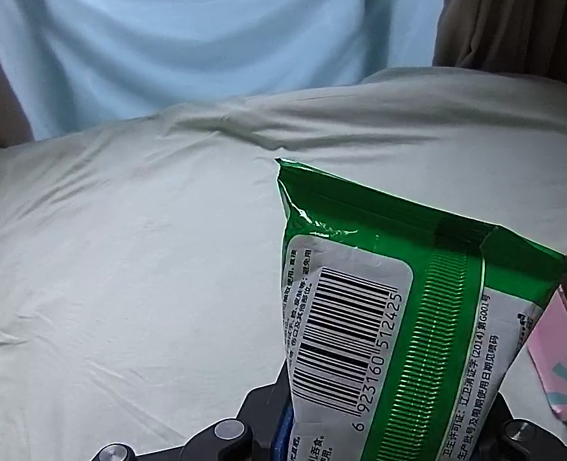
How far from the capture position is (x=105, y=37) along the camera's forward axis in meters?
0.894

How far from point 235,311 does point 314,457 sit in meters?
0.467

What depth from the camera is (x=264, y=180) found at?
2.381 ft

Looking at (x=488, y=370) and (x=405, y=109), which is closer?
(x=488, y=370)

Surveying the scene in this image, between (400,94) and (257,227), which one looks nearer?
(257,227)

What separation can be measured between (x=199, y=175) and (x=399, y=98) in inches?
16.81

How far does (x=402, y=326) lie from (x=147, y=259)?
601mm

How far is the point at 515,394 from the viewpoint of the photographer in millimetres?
384

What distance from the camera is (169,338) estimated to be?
51.7 cm

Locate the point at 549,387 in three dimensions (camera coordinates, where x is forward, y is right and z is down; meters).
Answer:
(0.360, 0.302, 0.181)

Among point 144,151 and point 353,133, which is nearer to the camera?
point 353,133

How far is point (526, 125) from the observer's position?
72.8cm

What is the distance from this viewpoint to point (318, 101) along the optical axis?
774 millimetres

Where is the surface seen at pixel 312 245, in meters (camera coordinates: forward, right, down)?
(0.090, 0.007, 0.003)

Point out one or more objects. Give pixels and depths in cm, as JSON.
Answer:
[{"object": "green packet", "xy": [394, 370], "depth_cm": 7.8}]

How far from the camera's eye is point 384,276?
0.275ft

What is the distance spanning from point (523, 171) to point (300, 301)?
72.9cm

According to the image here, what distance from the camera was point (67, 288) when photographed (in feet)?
1.994
